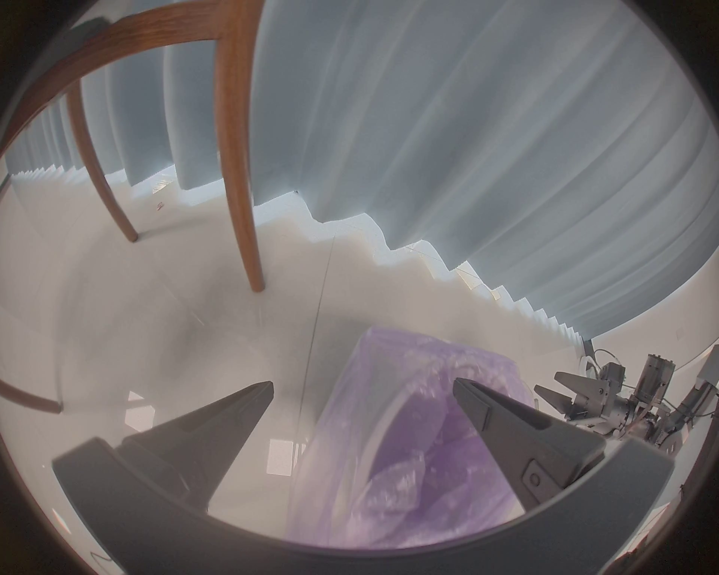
- Is the distance from the camera to the point at (271, 378) smaller than the distance from the camera to the point at (455, 232)? Answer yes or no.
- yes
- Which is closest to the camera between the point at (406, 269) and the point at (442, 197)?
- Should be the point at (442, 197).
- What's the distance between the point at (406, 269) and the point at (455, 232)?
- 17.7 centimeters or so.
- Which is closer: the point at (445, 160), the point at (521, 347)?
- The point at (445, 160), by the look of it.
- I want to know how far the point at (322, 295) is from the camera.
- Roughly 40.0 centimeters.
